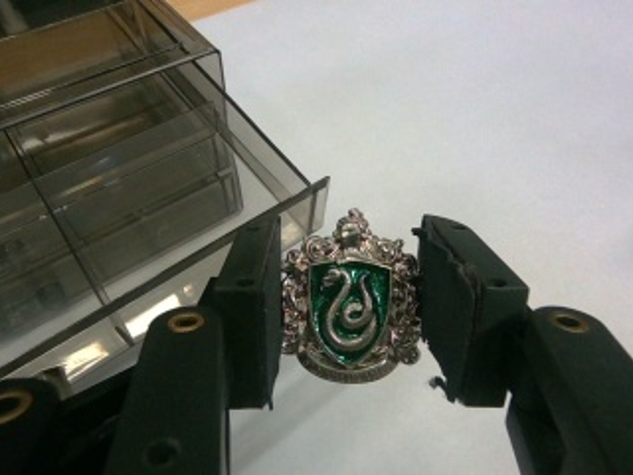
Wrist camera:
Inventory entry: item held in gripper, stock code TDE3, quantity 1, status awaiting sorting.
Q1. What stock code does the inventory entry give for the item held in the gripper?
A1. The stock code is TDE3.

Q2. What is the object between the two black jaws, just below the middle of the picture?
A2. A metal crest badge with a snake

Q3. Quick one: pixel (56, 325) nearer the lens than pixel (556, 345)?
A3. no

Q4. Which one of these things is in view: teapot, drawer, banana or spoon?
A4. Drawer

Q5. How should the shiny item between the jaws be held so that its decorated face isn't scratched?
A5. Gently, by its side edges

